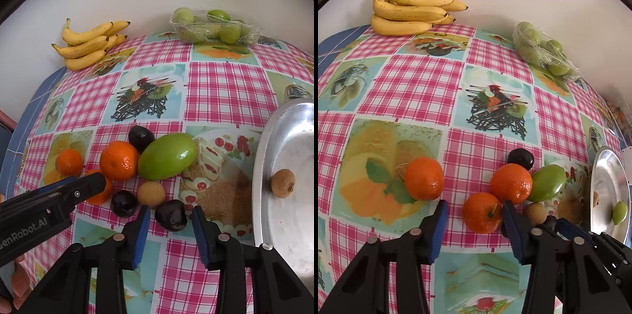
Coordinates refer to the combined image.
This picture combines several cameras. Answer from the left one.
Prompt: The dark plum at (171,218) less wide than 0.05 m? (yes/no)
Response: Yes.

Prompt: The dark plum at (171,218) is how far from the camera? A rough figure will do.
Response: ~12 cm.

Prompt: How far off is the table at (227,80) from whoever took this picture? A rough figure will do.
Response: ~17 cm.

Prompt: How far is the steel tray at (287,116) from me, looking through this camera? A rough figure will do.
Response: ~11 cm.

